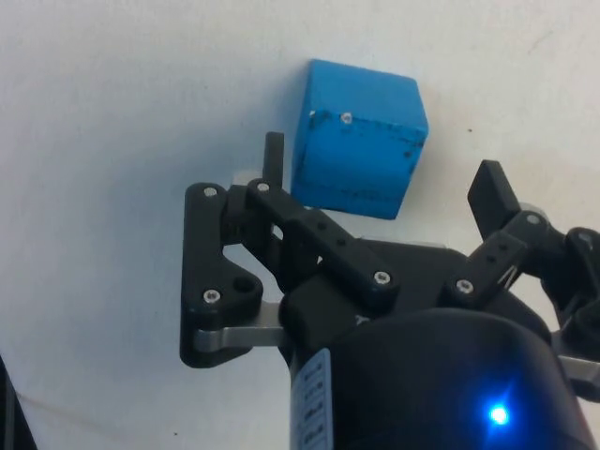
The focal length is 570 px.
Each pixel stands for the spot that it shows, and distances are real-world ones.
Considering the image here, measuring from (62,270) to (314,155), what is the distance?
0.197 m

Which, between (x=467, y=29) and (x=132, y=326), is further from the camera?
(x=132, y=326)

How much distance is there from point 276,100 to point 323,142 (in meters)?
0.053

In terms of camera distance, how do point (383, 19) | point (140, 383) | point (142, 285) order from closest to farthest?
point (383, 19) < point (142, 285) < point (140, 383)

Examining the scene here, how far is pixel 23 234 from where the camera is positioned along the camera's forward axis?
1.100 feet

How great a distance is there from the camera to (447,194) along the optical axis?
313mm

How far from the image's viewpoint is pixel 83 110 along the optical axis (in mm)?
284

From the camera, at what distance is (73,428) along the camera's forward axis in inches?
18.37

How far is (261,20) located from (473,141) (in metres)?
0.122

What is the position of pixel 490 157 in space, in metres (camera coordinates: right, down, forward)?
(0.098, -0.041, 0.298)

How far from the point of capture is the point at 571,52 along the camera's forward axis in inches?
10.32

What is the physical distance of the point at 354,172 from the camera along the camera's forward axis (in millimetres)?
249

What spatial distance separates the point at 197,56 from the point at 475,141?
0.144m

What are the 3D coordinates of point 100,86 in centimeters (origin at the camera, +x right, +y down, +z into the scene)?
(-9.6, -7.1, 27.6)

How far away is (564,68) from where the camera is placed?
26.7 cm

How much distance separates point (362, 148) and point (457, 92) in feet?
0.223

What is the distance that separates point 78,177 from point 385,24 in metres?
0.178

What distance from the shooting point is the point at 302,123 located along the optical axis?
0.258 metres

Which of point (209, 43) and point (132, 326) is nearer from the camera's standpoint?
point (209, 43)

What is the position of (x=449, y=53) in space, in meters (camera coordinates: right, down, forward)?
(0.068, -0.083, 0.263)

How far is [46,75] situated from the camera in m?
0.272

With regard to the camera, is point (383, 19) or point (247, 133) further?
point (247, 133)

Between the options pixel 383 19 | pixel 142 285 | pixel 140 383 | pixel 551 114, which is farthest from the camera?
pixel 140 383
